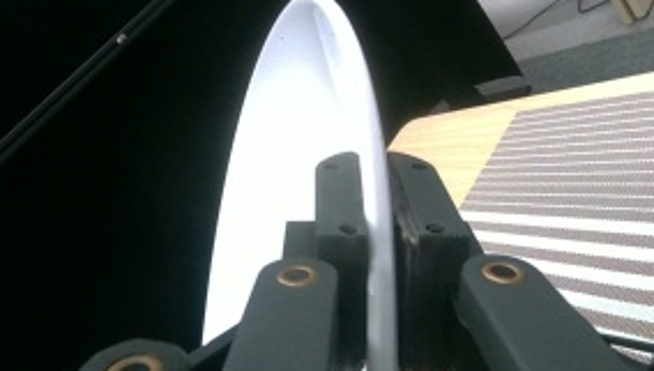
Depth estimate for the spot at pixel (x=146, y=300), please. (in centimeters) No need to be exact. ~131 centimeters
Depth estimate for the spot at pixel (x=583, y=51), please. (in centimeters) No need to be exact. ~169 centimeters
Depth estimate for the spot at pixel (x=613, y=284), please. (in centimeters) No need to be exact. ~36 centimeters
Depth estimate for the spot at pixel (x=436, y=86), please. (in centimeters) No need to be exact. ~175 centimeters
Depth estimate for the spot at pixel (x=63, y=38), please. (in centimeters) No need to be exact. ~121 centimeters
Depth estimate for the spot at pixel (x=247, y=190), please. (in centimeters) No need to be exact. ~24 centimeters
